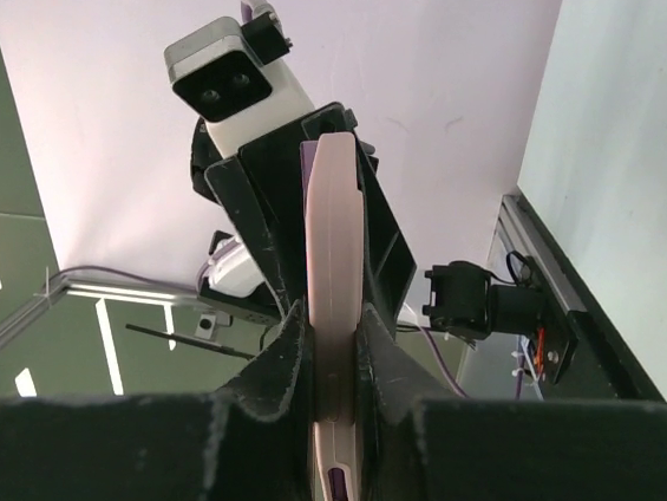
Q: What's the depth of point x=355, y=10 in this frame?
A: 73.1 cm
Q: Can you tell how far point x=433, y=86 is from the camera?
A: 76.7 cm
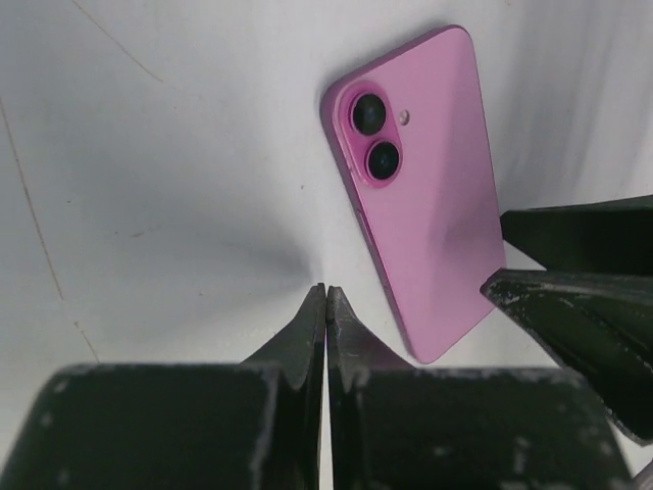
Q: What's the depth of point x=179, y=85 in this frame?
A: 11.1 cm
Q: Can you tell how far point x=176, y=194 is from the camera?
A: 11.9 cm
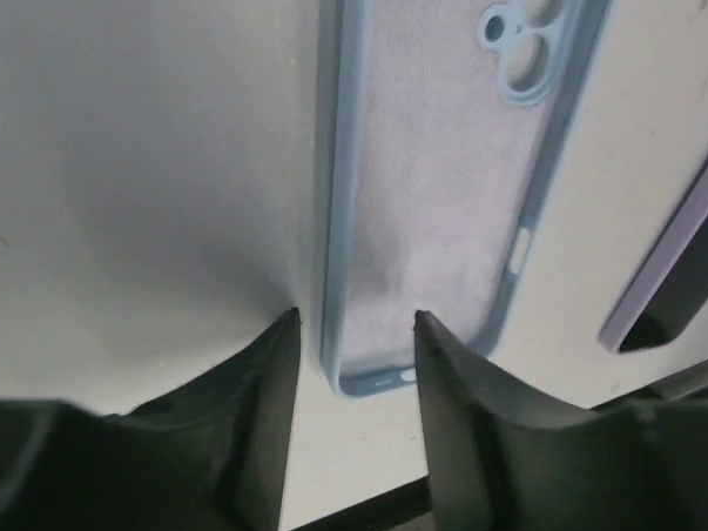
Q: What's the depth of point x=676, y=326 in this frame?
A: 28.1 cm
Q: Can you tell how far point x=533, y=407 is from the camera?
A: 7.2 cm
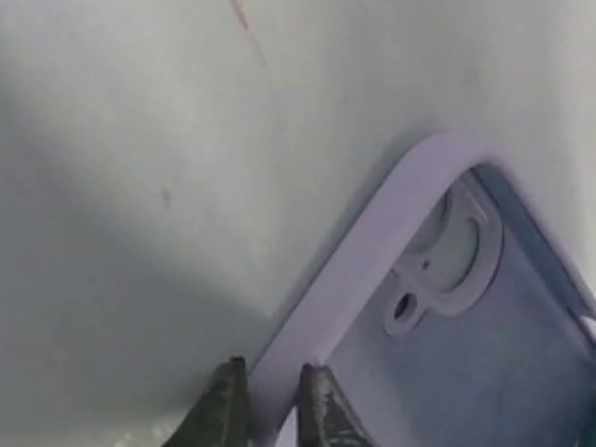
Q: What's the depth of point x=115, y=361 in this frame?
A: 13.3 cm
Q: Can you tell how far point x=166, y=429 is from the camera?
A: 14.4 cm
